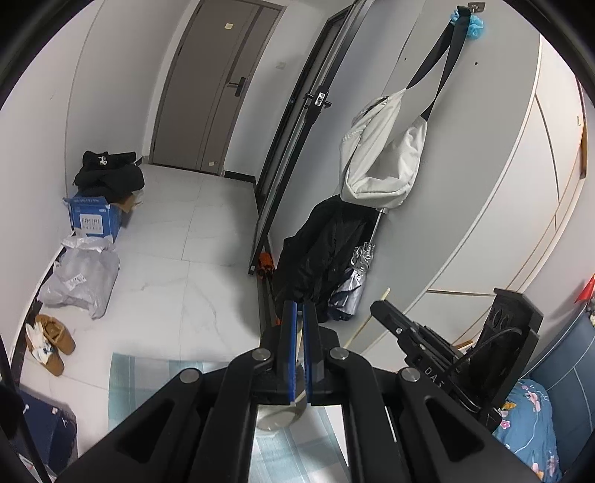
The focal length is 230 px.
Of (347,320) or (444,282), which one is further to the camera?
(347,320)

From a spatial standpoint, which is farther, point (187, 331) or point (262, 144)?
point (262, 144)

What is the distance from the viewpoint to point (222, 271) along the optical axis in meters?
1.231

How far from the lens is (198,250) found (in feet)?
4.199

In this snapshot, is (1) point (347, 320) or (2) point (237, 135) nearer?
(1) point (347, 320)

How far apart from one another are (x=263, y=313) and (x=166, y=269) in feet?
1.853

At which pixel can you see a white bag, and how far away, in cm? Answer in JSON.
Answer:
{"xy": [379, 160], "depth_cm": 49.6}

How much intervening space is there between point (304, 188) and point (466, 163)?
0.801 meters

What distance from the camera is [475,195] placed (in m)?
0.333

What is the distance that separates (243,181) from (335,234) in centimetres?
209.8

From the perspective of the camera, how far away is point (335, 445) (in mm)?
347

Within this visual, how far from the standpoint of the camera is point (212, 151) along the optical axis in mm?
2122

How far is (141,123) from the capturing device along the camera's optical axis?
153.8 centimetres

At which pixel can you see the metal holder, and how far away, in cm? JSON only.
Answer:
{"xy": [277, 418], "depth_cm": 28.6}

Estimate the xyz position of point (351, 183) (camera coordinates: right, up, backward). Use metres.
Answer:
(0.118, 0.151, -0.471)

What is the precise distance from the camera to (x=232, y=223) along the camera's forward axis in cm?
165.4

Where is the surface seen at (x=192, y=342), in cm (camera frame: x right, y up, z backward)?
(-43.7, -37.2, -83.1)

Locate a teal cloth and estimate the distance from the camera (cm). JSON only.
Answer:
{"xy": [149, 383], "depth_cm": 31.6}

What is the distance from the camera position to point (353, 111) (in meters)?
0.744

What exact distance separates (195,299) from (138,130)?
70.25 inches
